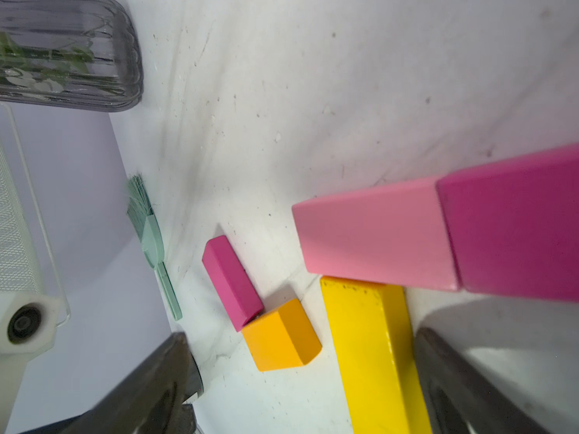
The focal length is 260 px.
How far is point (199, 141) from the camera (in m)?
0.199
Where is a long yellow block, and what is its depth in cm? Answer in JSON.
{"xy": [371, 351], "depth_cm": 9.7}
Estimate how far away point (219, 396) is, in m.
0.320
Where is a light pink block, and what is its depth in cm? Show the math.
Pixel: (371, 238)
Opposite edges: (365, 189), (382, 282)
Size in pixels = √((382 − 365)² + (282 − 189)²) = 95 px
True size ≈ 2.9 cm
Distance = focal length × true size / size in pixels = 260 × 2.9 / 95 = 7.9 cm
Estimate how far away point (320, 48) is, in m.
0.100
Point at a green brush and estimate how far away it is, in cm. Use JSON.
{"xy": [151, 234], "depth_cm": 36.1}
